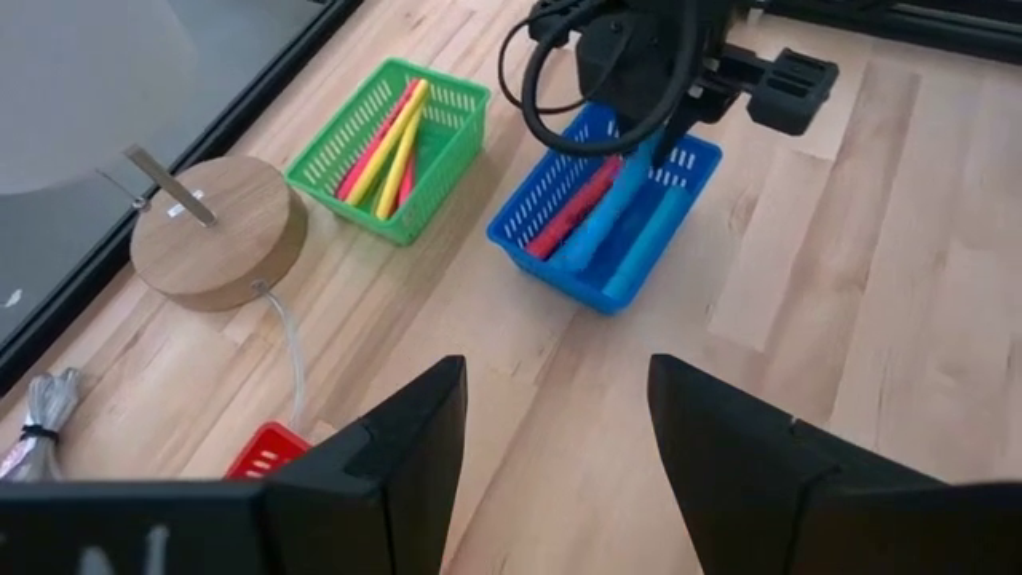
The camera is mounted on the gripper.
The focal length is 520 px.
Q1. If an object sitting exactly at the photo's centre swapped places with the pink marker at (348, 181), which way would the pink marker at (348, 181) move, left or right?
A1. Right

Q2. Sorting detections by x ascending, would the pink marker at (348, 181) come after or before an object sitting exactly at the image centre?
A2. Before

